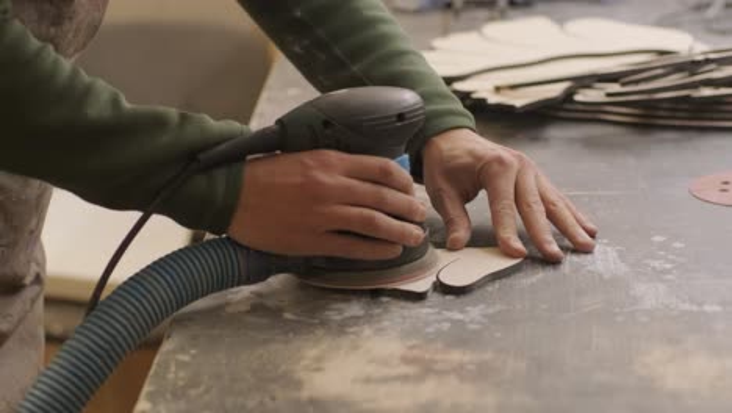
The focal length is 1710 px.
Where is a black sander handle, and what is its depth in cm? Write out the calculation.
Pixel: (333, 127)
Edges: (197, 155), (423, 108)
Size in the image = √((423 - 197)² + (155 - 108)²) = 231 px
Physical size ≈ 19.1 cm
Distance from the camera = focal length × physical size / size in the image = 1710 × 19.1 / 231 = 141.4 cm
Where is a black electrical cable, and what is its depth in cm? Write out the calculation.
Pixel: (182, 177)
Edges: (86, 307), (277, 125)
Size in the image = √((277 - 86)² + (307 - 125)²) = 264 px
Physical size ≈ 21.8 cm
Distance from the camera = focal length × physical size / size in the image = 1710 × 21.8 / 264 = 141.2 cm
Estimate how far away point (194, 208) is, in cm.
140.7
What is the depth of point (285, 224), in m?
1.413
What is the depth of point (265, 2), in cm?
170.7
